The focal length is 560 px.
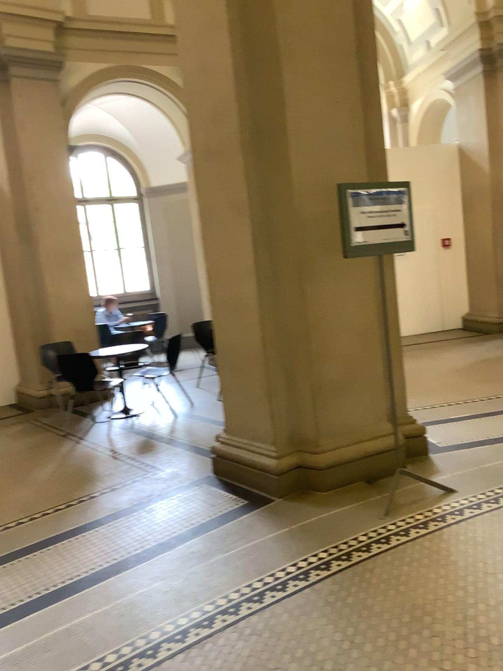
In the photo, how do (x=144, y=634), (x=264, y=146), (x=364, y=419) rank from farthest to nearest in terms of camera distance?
(x=364, y=419) → (x=264, y=146) → (x=144, y=634)

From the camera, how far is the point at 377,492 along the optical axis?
334cm

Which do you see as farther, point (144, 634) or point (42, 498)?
point (42, 498)

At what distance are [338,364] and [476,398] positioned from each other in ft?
6.44

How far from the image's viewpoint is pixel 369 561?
2.61m

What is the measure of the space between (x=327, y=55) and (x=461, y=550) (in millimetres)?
2877

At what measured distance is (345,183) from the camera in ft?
11.6

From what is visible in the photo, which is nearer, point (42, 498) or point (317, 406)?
point (317, 406)

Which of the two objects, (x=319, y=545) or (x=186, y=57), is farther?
(x=186, y=57)

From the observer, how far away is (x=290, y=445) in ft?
11.9

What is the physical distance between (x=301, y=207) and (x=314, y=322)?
71 cm

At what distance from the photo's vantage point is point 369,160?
147 inches

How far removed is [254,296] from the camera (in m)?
3.45

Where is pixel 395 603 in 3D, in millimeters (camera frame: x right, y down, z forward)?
(582, 1095, 2277)

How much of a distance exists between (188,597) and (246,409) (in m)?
1.40

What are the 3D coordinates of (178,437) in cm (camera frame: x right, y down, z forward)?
(-65, 91, 488)

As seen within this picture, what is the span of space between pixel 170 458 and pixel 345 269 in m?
2.04

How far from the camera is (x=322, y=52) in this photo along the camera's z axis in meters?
3.40

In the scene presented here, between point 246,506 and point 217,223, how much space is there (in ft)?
5.82

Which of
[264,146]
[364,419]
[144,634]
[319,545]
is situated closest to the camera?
[144,634]

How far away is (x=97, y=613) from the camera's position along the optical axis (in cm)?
244

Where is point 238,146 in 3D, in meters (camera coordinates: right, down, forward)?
(-0.09, -1.14, 3.41)

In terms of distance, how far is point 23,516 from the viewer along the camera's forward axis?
355 centimetres
